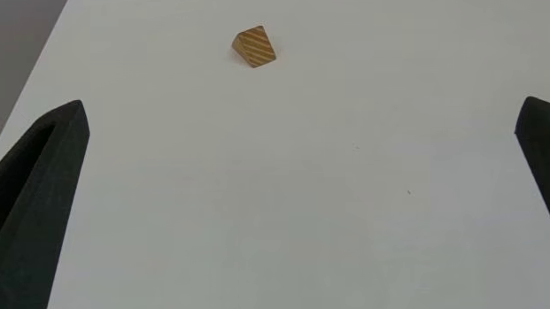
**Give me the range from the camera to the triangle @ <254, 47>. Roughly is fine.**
51 cm

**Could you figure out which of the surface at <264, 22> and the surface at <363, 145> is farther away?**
The surface at <264, 22>

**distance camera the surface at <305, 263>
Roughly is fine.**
35 cm

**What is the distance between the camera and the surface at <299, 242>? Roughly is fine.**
36 cm

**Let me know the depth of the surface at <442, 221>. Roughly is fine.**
36 cm

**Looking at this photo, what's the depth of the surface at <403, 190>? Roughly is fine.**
39 cm

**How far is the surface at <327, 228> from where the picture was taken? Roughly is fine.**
37 cm

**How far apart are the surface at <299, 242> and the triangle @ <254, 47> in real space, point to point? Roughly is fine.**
21 cm

